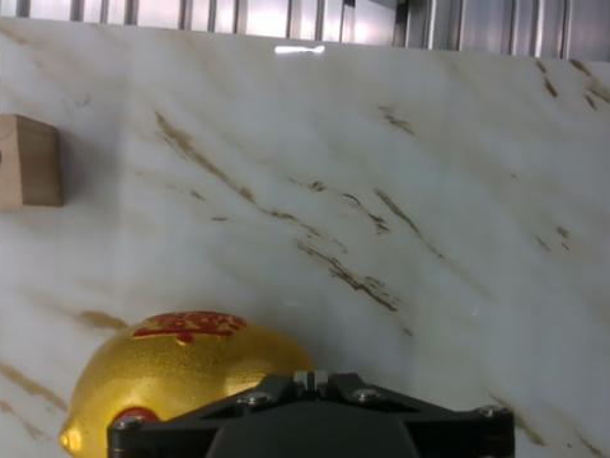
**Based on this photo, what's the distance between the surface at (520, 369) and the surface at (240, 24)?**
Measured in 3D, the distance from the surface at (520, 369) to the surface at (240, 24) is 33.1 cm.

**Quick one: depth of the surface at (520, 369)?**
The distance from the camera to the surface at (520, 369) comes out to 42.7 cm.

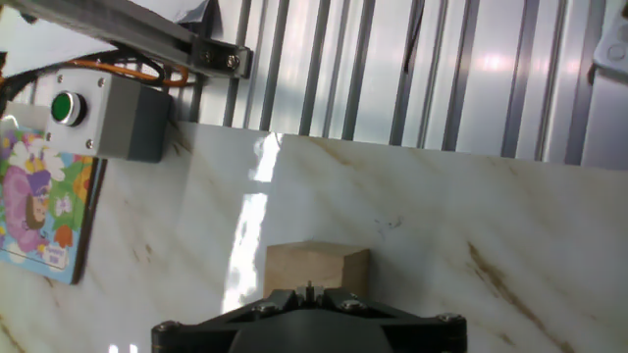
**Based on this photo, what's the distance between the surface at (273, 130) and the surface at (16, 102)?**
Measured in 3D, the distance from the surface at (273, 130) to the surface at (16, 102) is 33.3 cm.

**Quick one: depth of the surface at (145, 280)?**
The distance from the camera to the surface at (145, 280) comes out to 43.0 cm.

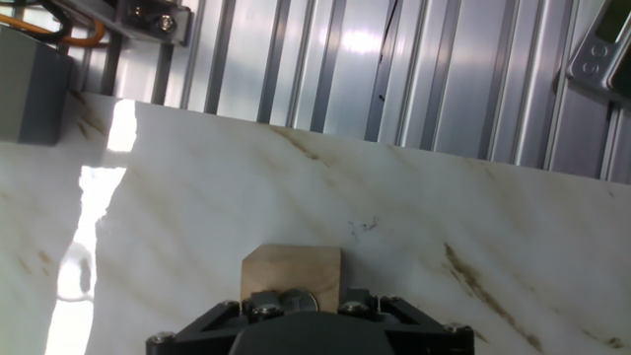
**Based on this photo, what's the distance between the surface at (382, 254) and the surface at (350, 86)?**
Measured in 3D, the distance from the surface at (382, 254) to the surface at (350, 86) is 12.3 cm.

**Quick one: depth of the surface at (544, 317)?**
The distance from the camera to the surface at (544, 317) comes out to 30.8 cm.

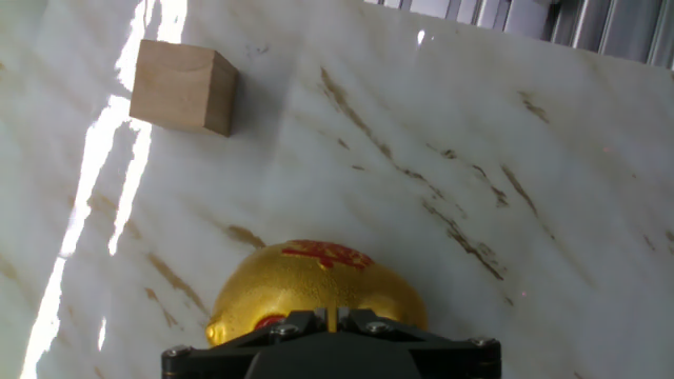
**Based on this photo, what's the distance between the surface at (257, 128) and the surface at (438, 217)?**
Measured in 3D, the distance from the surface at (257, 128) to the surface at (438, 217) is 17.2 cm.

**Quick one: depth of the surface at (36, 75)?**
The distance from the camera to the surface at (36, 75) comes out to 43.0 cm.

